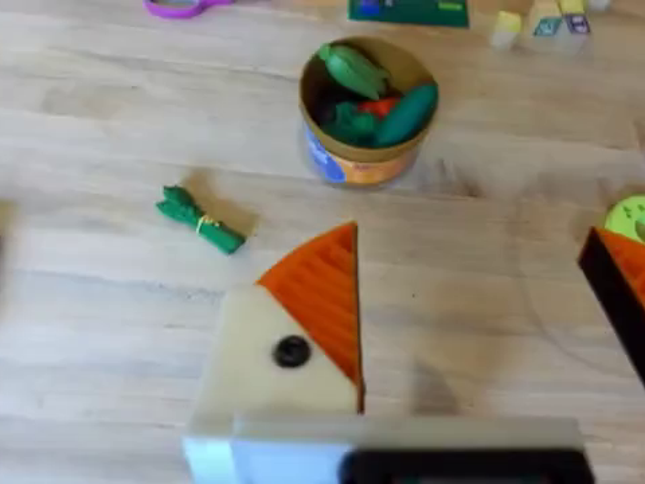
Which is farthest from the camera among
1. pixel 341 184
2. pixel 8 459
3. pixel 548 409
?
pixel 341 184

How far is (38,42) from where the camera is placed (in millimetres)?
643

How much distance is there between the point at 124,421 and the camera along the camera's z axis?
45.8cm

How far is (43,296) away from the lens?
50.3 cm

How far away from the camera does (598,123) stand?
0.653 metres

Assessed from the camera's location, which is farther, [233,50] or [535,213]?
[233,50]

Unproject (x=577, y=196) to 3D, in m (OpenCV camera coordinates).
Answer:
(0.322, -0.057, 0.599)

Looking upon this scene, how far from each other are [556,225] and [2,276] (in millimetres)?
611

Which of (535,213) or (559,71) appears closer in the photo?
(535,213)

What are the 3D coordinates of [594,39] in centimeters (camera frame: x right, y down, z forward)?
(41.2, -30.6, 71.9)

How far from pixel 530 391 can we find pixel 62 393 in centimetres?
45.5

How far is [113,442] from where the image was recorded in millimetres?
450

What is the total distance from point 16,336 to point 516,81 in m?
0.672

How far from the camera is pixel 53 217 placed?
1.775 ft

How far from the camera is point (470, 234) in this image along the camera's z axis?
566mm

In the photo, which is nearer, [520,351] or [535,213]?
[520,351]

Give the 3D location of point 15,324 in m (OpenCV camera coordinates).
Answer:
(-0.294, 0.080, 0.490)

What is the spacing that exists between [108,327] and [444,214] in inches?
15.05

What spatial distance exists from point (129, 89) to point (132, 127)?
5.8 cm

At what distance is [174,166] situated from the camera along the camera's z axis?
1.898 feet

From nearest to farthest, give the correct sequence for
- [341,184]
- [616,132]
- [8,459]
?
1. [8,459]
2. [341,184]
3. [616,132]

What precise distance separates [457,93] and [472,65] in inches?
2.33

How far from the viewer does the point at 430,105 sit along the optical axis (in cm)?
49.8
